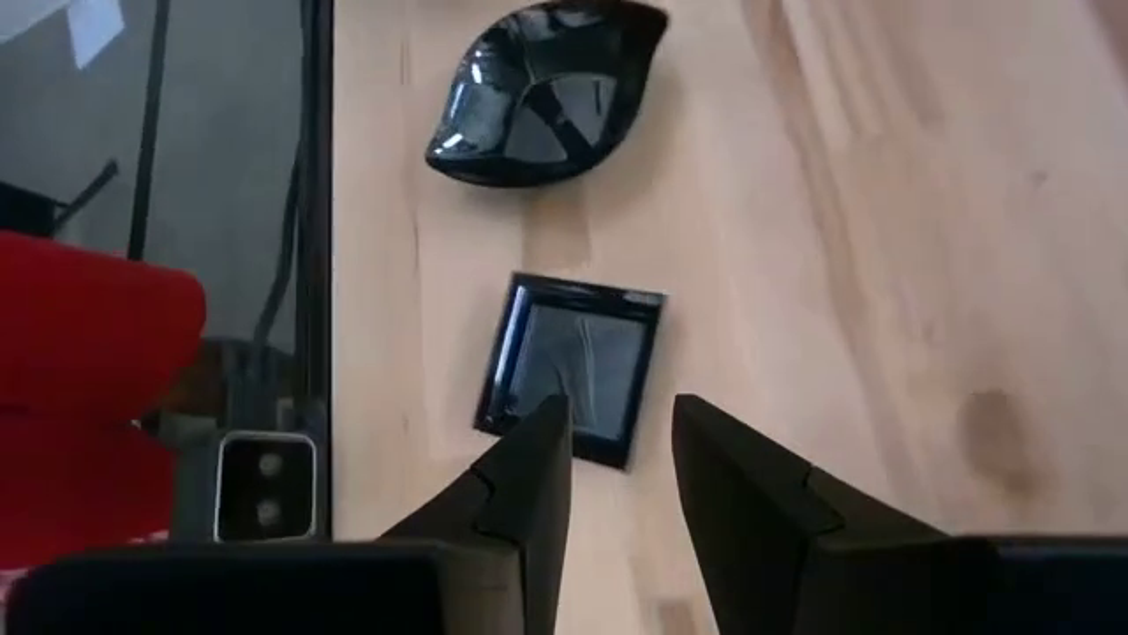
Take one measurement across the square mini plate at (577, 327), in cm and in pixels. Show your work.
Physical size ≈ 6.0 cm
Edges: (494, 348), (644, 382)
Size in pixels = √((644 − 494)² + (382 − 348)²) = 154 px
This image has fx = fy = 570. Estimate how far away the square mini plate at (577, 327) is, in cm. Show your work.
Distance = focal length × physical size / size in pixels = 570 × 6.0 / 154 = 22.2 cm
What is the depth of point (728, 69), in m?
0.230
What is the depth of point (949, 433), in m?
0.174
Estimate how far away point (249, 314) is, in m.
0.272
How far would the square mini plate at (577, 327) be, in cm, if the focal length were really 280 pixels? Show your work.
Distance = focal length × physical size / size in pixels = 280 × 6.0 / 154 = 10.9 cm
